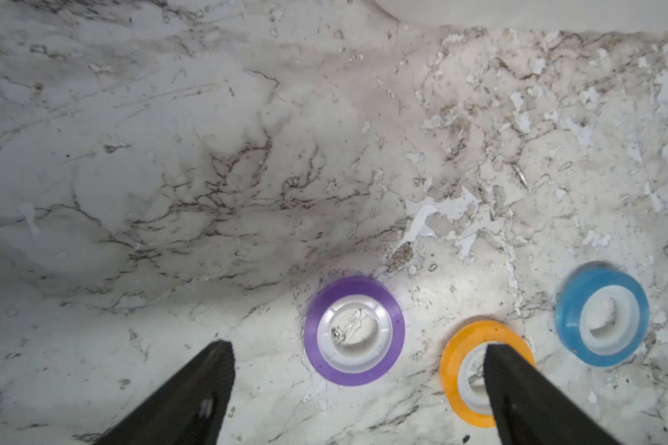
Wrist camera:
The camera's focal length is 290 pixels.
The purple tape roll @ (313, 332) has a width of 0.05 metres.
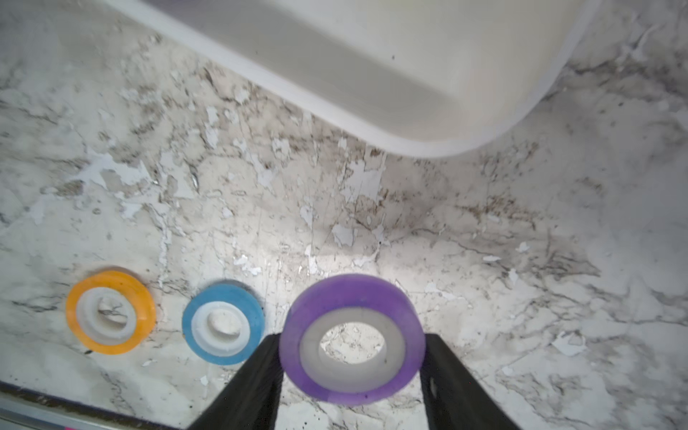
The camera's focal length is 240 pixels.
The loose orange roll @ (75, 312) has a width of 0.06 metres.
